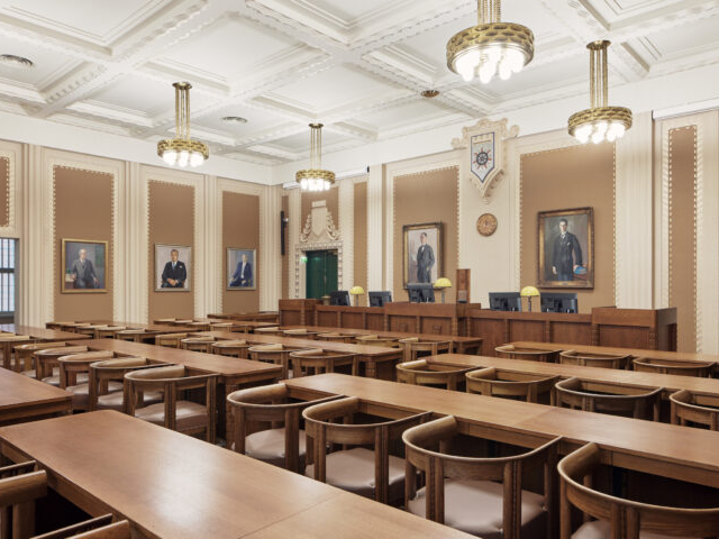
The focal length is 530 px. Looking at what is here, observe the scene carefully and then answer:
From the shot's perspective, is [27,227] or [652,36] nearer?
[652,36]

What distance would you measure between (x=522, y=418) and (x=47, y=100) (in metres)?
9.03

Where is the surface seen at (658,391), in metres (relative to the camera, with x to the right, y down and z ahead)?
(1.69, 0.69, 2.95)

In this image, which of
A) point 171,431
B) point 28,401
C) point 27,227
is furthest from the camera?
point 27,227

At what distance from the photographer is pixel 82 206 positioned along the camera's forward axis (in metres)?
9.85

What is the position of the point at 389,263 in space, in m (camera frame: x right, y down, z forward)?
(0.59, -0.12, 10.46)

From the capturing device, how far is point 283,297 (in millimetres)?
12627

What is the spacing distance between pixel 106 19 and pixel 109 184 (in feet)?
14.8

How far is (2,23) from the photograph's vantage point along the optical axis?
20.0 feet

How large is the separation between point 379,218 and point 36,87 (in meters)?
6.16

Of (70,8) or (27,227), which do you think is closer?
(70,8)

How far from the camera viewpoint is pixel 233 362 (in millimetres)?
4072

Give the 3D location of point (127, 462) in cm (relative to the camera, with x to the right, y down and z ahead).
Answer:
(-81, 68, 188)

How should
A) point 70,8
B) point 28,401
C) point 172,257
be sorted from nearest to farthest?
point 28,401 < point 70,8 < point 172,257

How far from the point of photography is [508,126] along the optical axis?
28.7ft

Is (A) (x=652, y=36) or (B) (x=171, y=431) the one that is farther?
(A) (x=652, y=36)

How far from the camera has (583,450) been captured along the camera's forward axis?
1.94m

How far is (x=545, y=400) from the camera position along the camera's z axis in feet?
12.3

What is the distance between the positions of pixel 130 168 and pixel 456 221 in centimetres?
636

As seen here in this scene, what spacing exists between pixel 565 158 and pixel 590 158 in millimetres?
373

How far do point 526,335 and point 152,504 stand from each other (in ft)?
18.4

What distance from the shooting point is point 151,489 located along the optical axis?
1.66 metres

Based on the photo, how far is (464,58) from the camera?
13.4 ft
